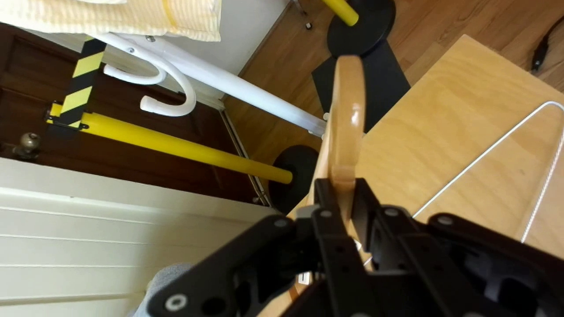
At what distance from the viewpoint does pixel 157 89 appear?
6.243 ft

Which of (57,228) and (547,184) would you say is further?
(57,228)

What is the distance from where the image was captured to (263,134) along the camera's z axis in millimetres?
1881

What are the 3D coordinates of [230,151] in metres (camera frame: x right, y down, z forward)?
(-0.309, -0.056, 1.863)

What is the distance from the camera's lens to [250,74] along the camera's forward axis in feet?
6.969

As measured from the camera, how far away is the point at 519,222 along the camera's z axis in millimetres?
335

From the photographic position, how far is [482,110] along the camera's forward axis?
38.3 centimetres

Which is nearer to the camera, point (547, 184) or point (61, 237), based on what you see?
point (547, 184)

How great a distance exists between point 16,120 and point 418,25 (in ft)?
5.138

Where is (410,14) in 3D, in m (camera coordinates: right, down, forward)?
(0.547, -0.633, 1.401)

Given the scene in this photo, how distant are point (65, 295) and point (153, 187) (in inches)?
19.33

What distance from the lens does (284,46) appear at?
1943 millimetres

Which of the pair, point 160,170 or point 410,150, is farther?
point 160,170

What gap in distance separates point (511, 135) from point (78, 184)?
3.625ft

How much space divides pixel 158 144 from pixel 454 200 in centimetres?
95.1

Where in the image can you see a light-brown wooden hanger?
[348,119]

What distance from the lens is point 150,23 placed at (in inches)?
18.45

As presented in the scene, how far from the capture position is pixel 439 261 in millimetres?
92
